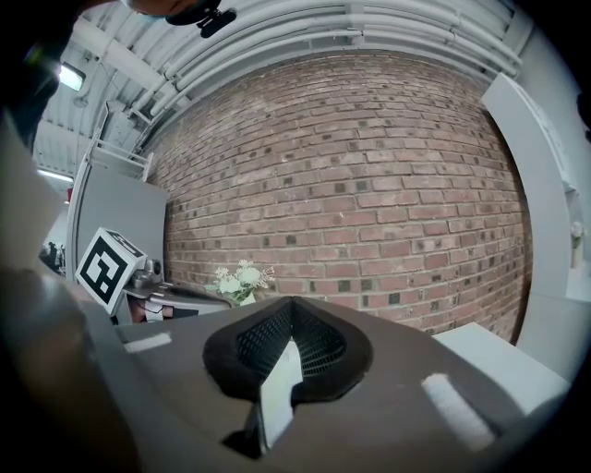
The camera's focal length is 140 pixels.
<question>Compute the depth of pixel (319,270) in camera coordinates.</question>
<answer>approximately 48.1 cm</answer>
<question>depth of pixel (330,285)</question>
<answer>approximately 46.6 cm</answer>
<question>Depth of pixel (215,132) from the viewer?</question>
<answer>approximately 70.5 cm</answer>
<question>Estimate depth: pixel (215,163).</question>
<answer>approximately 66.6 cm</answer>
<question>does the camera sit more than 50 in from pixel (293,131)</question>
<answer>nope</answer>
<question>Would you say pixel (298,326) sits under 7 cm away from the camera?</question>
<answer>nope</answer>
